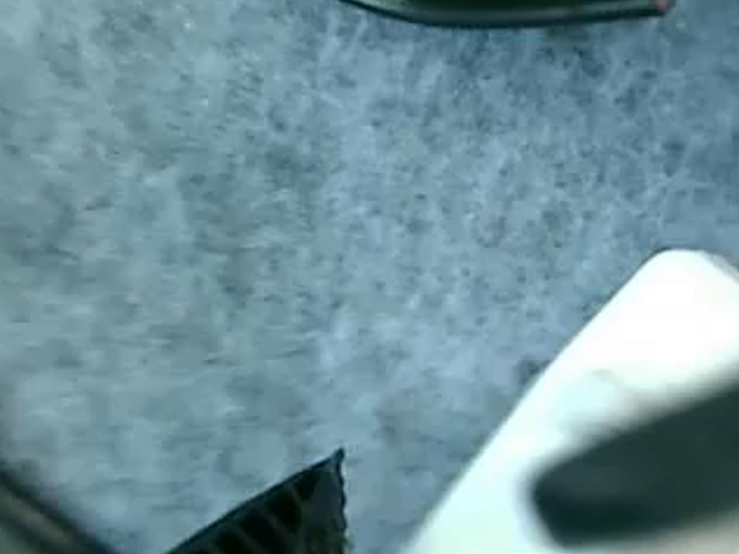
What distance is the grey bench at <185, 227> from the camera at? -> 14.6 cm or so.
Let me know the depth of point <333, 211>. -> Maybe 13.7 cm.
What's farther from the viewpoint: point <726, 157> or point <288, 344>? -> The farther one is point <288, 344>.
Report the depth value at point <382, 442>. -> Depth: 13.9 cm.
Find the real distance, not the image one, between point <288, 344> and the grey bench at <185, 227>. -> Roughly 2.2 cm in a straight line.
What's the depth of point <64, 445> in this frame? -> About 16.4 cm.
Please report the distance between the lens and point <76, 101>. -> The camera is 15.0 cm from point <76, 101>.
